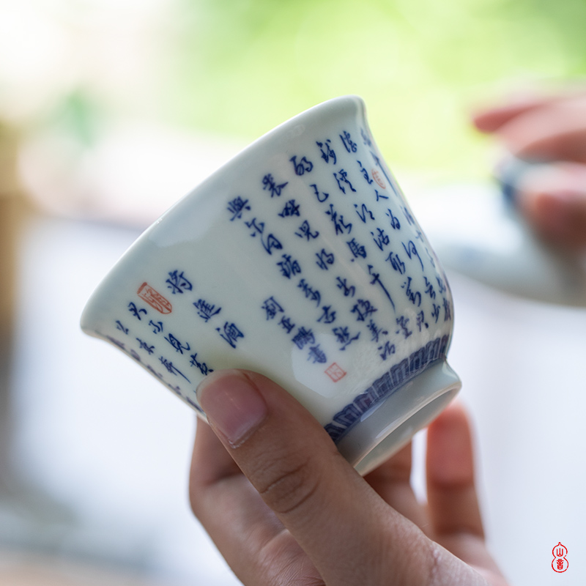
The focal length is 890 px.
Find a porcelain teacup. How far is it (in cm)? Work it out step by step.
Pixel: (295, 286)
Opposite edges: (146, 231), (447, 345)
Apparent size = sqrt((447 - 146)^2 + (345 - 231)^2) = 322 px
True size ≈ 6.1 cm
Depth = focal length * true size / apparent size = 890 * 6.1 / 322 = 16.9 cm
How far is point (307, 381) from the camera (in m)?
0.172
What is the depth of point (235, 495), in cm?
24.4
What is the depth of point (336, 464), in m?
0.176
